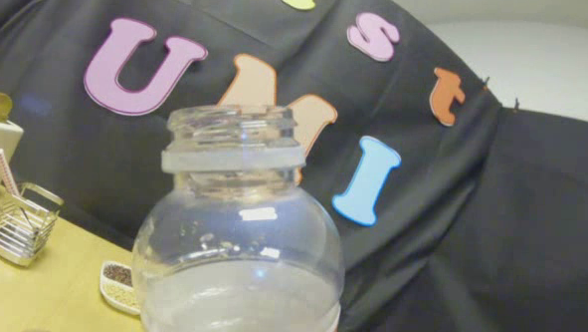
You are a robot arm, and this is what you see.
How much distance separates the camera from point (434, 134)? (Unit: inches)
43.8in or so.

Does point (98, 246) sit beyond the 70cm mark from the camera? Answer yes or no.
no

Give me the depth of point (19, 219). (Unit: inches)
Maybe 11.4in.

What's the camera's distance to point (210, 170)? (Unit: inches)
I'd say 3.3in.

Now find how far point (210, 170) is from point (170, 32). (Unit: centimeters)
90.4cm or so.

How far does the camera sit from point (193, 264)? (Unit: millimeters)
Its depth is about 78mm.

